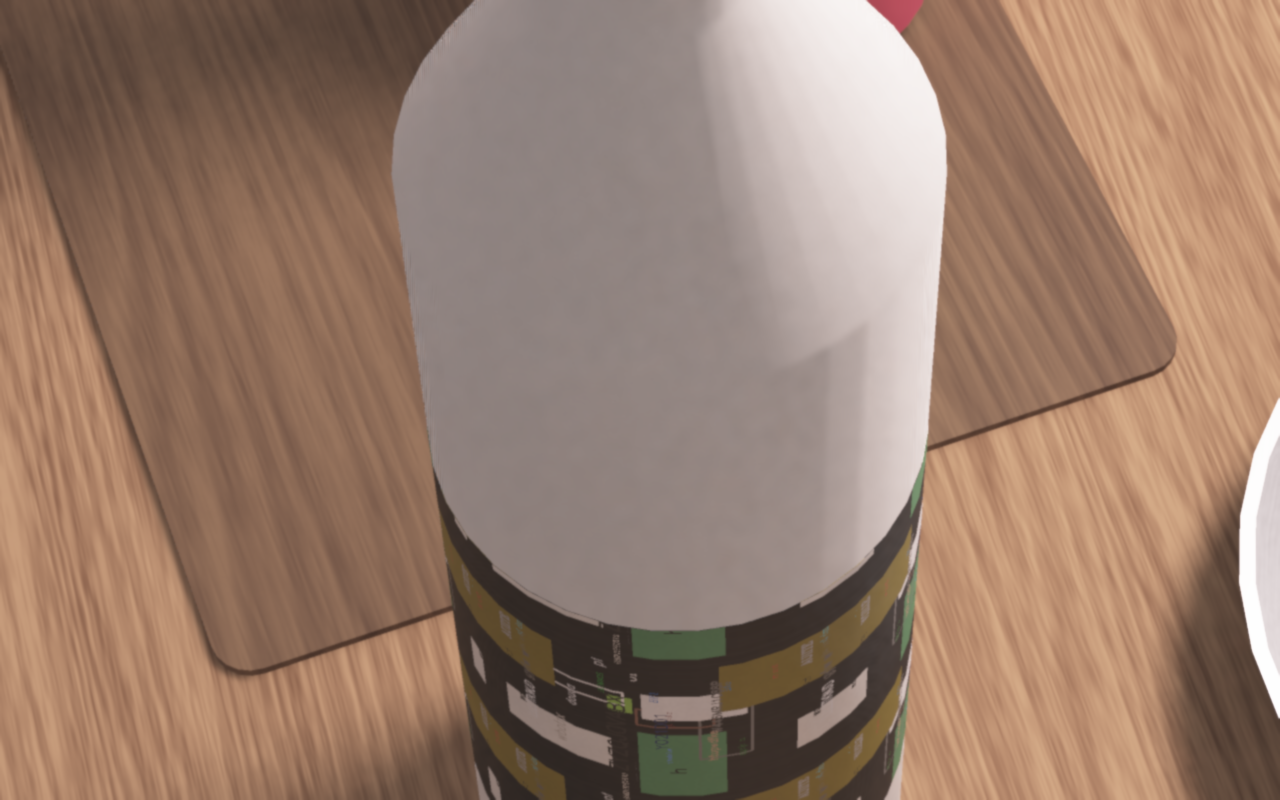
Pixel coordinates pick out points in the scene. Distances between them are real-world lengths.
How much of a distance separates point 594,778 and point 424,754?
0.371 feet

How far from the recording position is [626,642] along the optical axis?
64.6 cm

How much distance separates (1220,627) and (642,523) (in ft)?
0.788

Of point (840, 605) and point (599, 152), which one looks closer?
point (599, 152)

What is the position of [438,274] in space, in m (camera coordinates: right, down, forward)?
(-0.031, -0.019, 0.585)

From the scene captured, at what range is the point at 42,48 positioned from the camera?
0.902m

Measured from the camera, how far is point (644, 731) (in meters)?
0.674

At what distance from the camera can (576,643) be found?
652mm

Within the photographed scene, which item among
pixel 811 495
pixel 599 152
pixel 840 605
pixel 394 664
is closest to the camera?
pixel 599 152

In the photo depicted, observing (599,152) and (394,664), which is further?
(394,664)

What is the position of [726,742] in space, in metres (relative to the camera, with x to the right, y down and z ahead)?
(0.016, 0.062, 0.678)

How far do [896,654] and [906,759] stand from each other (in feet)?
0.339

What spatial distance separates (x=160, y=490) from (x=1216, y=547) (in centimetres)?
23.3

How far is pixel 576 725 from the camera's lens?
2.231 ft

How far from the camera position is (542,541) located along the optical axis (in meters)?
0.627

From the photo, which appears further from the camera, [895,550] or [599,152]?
[895,550]

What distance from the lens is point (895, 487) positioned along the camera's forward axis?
641 millimetres

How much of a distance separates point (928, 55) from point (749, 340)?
13.12 inches

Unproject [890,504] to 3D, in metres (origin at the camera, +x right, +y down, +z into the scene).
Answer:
(0.043, 0.018, 0.643)

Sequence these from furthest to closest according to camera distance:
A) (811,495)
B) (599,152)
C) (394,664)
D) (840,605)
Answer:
(394,664)
(840,605)
(811,495)
(599,152)

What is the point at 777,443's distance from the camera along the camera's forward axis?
595 millimetres

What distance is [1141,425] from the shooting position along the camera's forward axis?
2.759 feet

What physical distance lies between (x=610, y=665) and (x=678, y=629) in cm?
2.0
